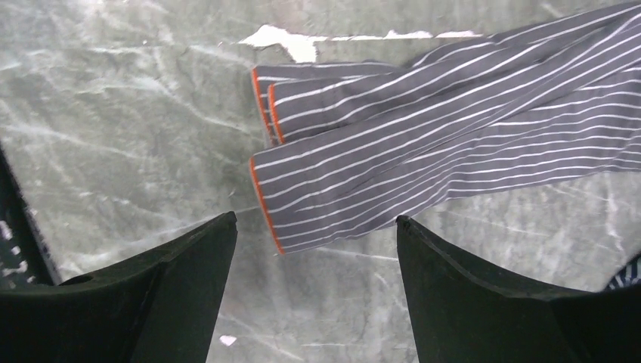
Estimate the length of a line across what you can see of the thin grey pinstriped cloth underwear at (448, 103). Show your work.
True size ≈ 8.3 cm
Edges: (439, 47), (464, 196)
Size in the image = √((464 - 439)² + (196 - 47)²) = 151 px
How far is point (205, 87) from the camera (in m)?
0.143
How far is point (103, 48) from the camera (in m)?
0.129
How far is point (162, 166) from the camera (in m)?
0.152
